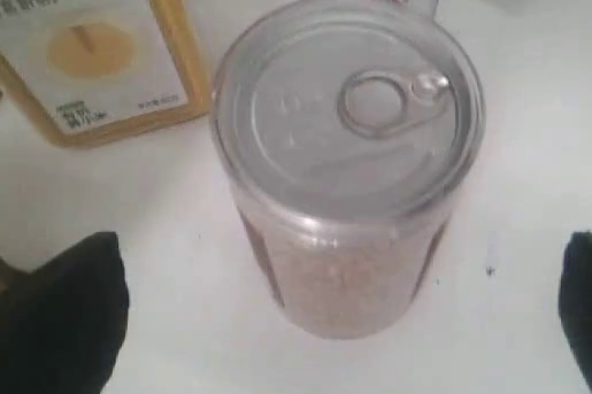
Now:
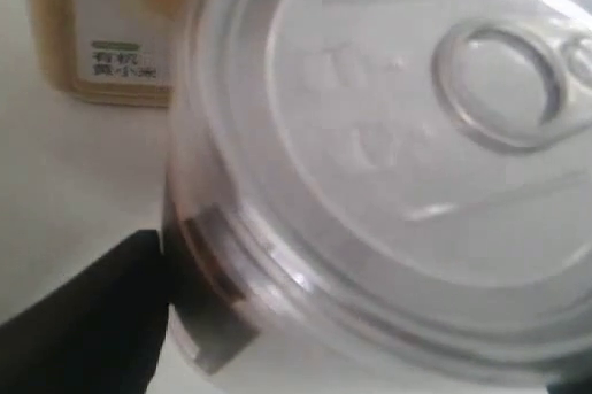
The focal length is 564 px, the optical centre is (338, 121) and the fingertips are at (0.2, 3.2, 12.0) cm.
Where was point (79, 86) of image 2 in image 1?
[68, 139]
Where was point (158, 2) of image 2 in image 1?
[78, 72]
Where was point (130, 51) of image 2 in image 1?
[80, 105]
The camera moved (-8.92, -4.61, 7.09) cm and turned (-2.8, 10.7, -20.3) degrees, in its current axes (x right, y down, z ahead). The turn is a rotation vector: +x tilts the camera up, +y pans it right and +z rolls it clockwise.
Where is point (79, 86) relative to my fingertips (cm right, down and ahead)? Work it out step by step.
Same point in image 1: (68, 139)
Lens distortion: small
With the camera's turn undone = (68, 139) rotated by (2.8, -10.7, 20.3) degrees = (-58, -14)
Disparity in x = -58 - 79 = -137 px
Pixels from centre = -58 - 338 = -396 px
Depth = (focal length × move right - pixels from centre × move ahead) / disparity = (564 × (-8.92) - (-396) × 7.09) / (-137) = (-5030.88 - (-2807.64)) / (-137) = -2223.24 / (-137) = 16.2 cm
Right of the camera = (x - centre x) × depth / focal length = (79 - 338) × 16.2 / 564 = -7.4 cm
Down from the camera = (y - centre y) × depth / focal length = (86 - 121) × 16.2 / 564 = -1.0 cm
Offset = (right, down, depth) - fingertips = (-7.4, -1.0, 16.2) - (0.2, 3.2, 12.0) = (-7.6, -4.2, 4.2) cm
Would closing now pinch that exact spot? no
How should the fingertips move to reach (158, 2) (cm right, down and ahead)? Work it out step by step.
Same point in image 1: (78, 72)
Lens distortion: small
With the camera's turn undone = (78, 72) rotated by (2.8, -10.7, 20.3) degrees = (-20, -80)
Disparity in x = -20 - 158 = -178 px
Pixels from centre = -20 - 338 = -358 px
Depth = (focal length × move right - pixels from centre × move ahead) / disparity = (564 × (-8.92) - (-358) × 7.09) / (-178) = (-5030.88 - (-2538.22)) / (-178) = -2492.66 / (-178) = 14.0 cm
Right of the camera = (x - centre x) × depth / focal length = (158 - 338) × 14.0 / 564 = -4.5 cm
Down from the camera = (y - centre y) × depth / focal length = (2 - 121) × 14.0 / 564 = -3.0 cm
Offset = (right, down, depth) - fingertips = (-4.5, -3.0, 14.0) - (0.2, 3.2, 12.0) = (-4.7, -6.2, 2.0) cm
Would closing now pinch that exact spot? no
